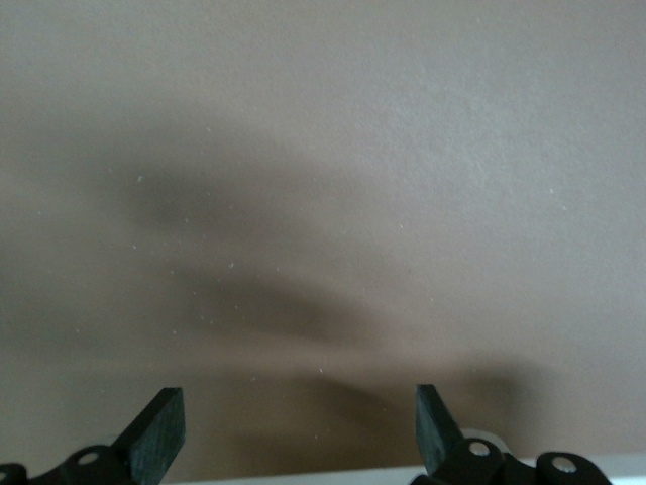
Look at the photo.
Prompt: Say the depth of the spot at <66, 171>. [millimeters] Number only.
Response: 198

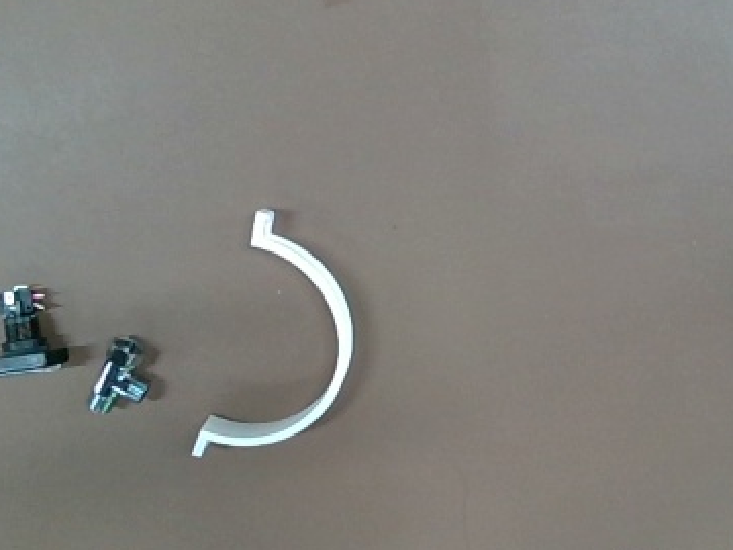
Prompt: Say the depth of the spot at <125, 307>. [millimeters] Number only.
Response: 616

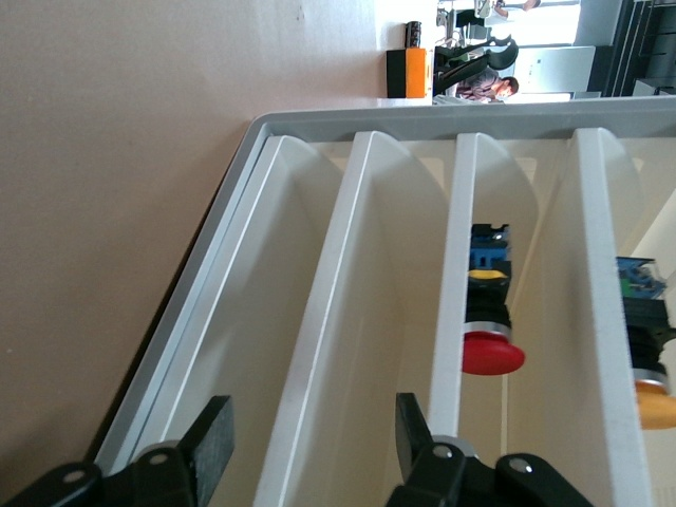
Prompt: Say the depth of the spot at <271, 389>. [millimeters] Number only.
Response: 294

